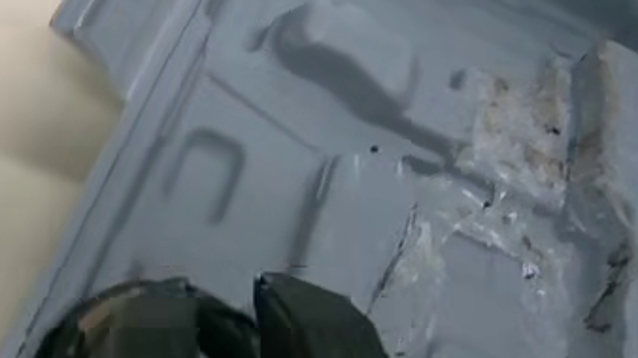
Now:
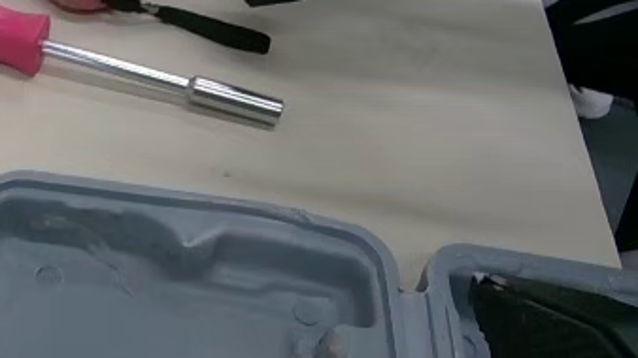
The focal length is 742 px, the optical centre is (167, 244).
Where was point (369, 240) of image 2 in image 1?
out of view
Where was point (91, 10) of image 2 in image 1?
out of view
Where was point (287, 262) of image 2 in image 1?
out of view
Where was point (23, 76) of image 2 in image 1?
out of view
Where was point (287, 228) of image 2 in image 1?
out of view
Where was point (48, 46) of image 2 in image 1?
out of view
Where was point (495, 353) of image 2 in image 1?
on the gripper
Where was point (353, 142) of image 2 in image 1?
out of view
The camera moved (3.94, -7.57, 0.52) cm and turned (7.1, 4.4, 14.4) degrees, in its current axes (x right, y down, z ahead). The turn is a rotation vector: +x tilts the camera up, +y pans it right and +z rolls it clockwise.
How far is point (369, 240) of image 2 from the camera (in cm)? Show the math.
In image 1: out of view, so can't triangulate
Estimated depth ≈ 21.2 cm
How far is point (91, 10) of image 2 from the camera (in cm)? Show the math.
In image 1: out of view, so can't triangulate
Estimated depth ≈ 29.4 cm
